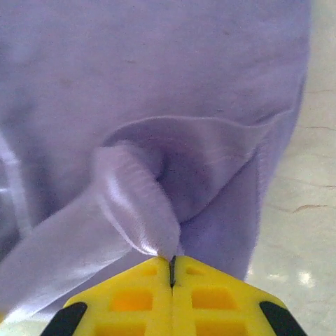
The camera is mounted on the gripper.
In this picture, how far from the camera is the shirt at x=144, y=211?
0.113 m

In this picture, how far from the camera is the spot at pixel x=77, y=207?
0.133 m

In this picture, how far from the camera is the spot at pixel x=206, y=107?
0.137 m

In this picture, how far from the camera is the spot at pixel x=215, y=197?
0.141 m

In this picture, how far from the camera is the spot at pixel x=20, y=54?
0.161 m

In this picture, how far from the camera is the spot at pixel x=80, y=115?
0.158 m

How far is the spot at pixel x=233, y=175 from me, looking through this camera?
0.137 m

Give the depth of the spot at pixel x=13, y=80 relative to the camera.
0.166 m

